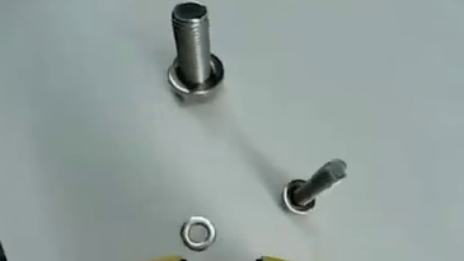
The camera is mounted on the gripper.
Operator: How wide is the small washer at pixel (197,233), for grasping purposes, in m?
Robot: Somewhere near 0.020 m.
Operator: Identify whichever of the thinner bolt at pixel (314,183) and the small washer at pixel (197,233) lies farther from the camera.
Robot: That's the small washer.
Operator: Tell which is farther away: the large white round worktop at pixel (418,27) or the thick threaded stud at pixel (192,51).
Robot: Looks like the large white round worktop.
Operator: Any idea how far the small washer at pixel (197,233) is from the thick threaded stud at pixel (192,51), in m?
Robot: It's about 0.102 m.
